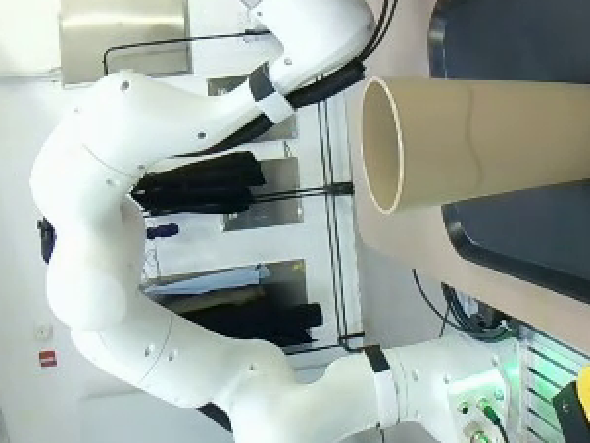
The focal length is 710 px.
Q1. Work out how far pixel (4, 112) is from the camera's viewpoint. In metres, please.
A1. 4.16

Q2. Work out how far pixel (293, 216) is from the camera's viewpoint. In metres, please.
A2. 4.23

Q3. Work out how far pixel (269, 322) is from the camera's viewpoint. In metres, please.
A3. 4.09

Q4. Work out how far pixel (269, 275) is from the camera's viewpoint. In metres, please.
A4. 4.21

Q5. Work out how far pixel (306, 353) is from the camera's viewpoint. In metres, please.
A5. 4.17

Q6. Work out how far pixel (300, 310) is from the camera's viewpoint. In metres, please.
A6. 4.11

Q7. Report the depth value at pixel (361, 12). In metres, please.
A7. 0.70

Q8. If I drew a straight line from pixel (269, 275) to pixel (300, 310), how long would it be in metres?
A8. 0.29

